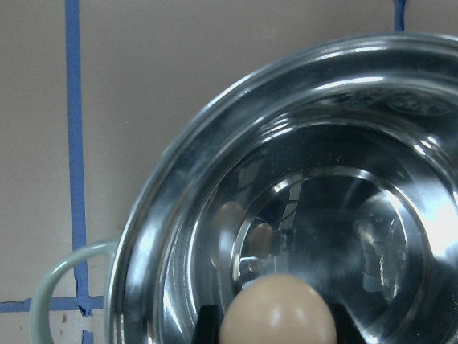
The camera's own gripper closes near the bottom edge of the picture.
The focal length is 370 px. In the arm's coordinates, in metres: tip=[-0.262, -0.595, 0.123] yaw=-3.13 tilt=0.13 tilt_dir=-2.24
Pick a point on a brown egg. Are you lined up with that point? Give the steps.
Brown egg: pixel (278, 335)
Going straight down, the gripper lands at: (271, 328)
Offset right in the image ≈ -0.001 m
Offset up in the image ≈ 0.005 m
Image right, in the arm's axes = (cos(yaw), sin(yaw)) = (cos(-3.13), sin(-3.13)) = (-1.000, -0.012)
Image up, in the arm's axes = (-sin(yaw), cos(yaw)) = (0.012, -1.000)
Move = offset right × image right + offset up × image up = -0.001 × (-1.000, -0.012) + 0.005 × (0.012, -1.000) = (0.001, -0.005) m
Goal = tip + move = (-0.262, -0.595) + (0.001, -0.005) = (-0.261, -0.600) m
Distance to move = √(0.001² + (-0.005)²) = 0.005 m
Lined up (within 0.02 m)? 0.005 < 0.02, so yes
